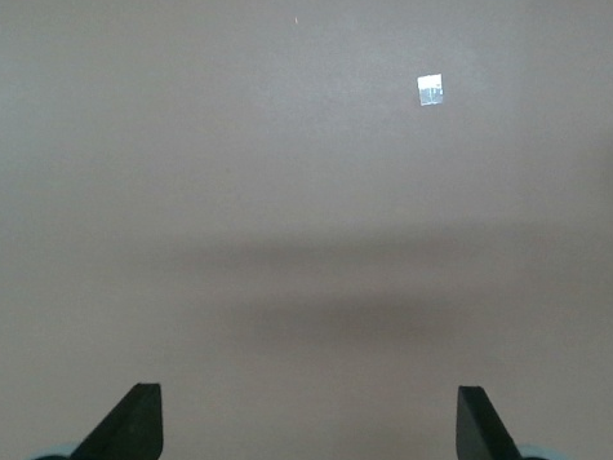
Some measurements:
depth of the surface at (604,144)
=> 50.4 cm
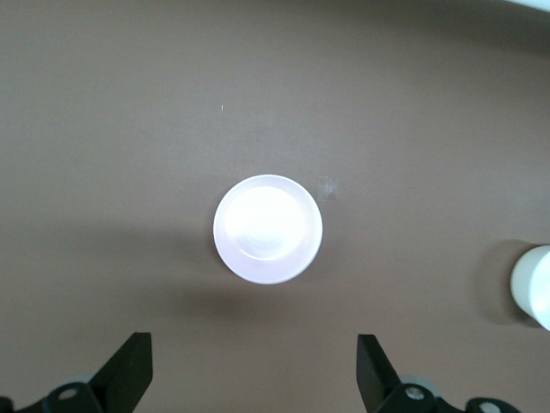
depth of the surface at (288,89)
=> 41.8 cm
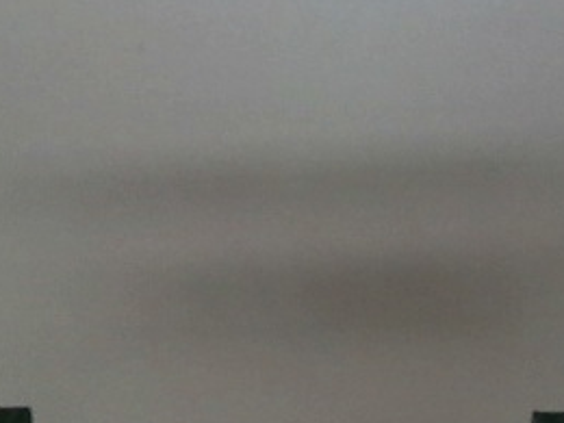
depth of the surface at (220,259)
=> 57.5 cm
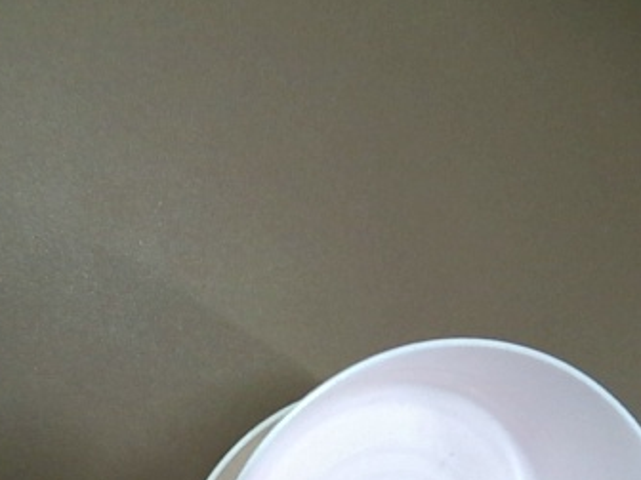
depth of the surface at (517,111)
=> 28.9 cm
